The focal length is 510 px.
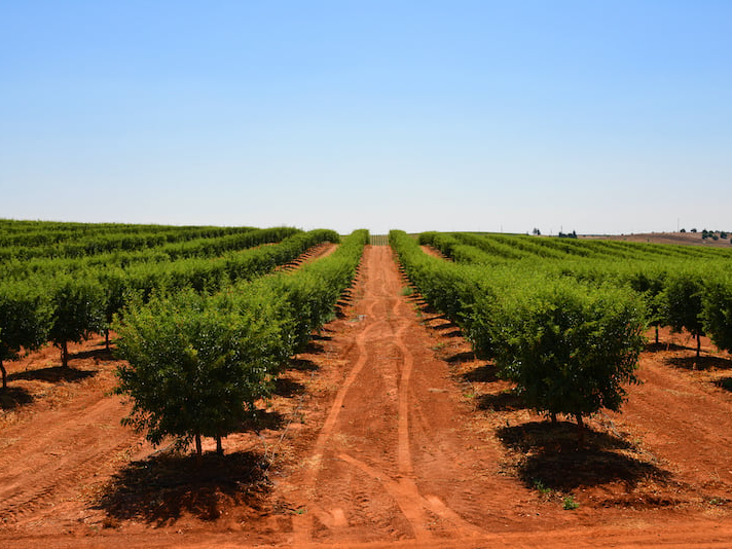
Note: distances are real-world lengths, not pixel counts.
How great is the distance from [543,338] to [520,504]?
3749 millimetres

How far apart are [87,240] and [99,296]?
144 feet

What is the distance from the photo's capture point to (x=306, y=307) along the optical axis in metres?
21.9

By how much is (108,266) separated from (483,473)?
25.9m

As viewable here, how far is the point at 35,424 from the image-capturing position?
15.0 m

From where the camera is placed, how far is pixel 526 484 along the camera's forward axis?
11157 mm

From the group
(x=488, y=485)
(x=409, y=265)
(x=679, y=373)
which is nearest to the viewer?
(x=488, y=485)

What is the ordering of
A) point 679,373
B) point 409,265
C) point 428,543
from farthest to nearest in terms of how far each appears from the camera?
point 409,265 → point 679,373 → point 428,543

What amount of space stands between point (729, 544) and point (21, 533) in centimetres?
1193

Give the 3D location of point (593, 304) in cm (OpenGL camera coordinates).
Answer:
(525, -70, -1198)

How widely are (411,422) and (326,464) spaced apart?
4.14 m

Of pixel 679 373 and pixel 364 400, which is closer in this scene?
pixel 364 400

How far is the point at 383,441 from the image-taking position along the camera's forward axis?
14010mm

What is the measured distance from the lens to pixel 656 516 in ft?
31.2

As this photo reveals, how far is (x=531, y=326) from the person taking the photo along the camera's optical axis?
12197 mm

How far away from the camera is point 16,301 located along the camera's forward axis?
58.1ft

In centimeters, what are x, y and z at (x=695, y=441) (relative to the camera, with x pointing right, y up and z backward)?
(833, -423, -1318)

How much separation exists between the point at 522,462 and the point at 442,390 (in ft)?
24.0

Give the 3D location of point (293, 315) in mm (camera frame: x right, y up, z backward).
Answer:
(-3028, -1700, -21417)

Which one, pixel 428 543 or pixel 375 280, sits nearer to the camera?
pixel 428 543

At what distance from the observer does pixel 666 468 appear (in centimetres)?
1152

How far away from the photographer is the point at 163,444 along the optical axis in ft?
42.7

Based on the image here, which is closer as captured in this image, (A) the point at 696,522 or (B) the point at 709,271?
(A) the point at 696,522
